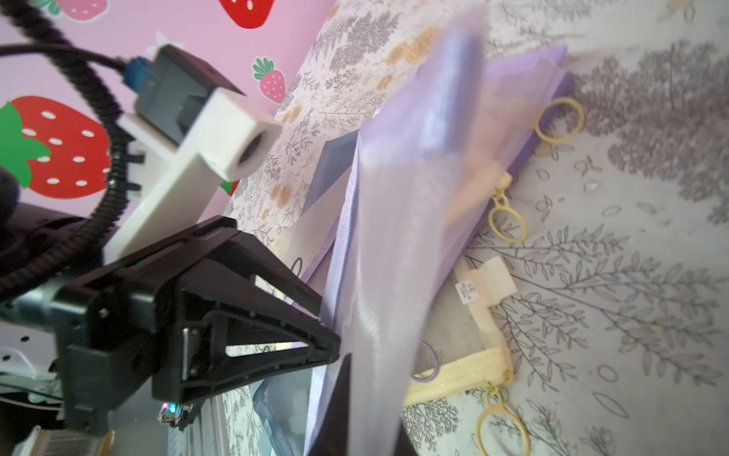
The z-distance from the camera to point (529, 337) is 138 mm.
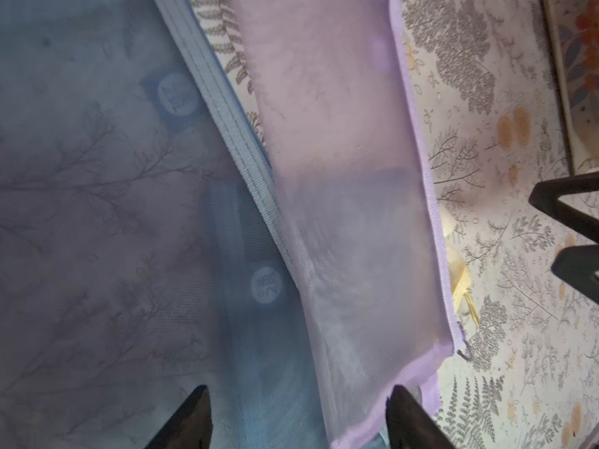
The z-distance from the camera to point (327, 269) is 150 mm.
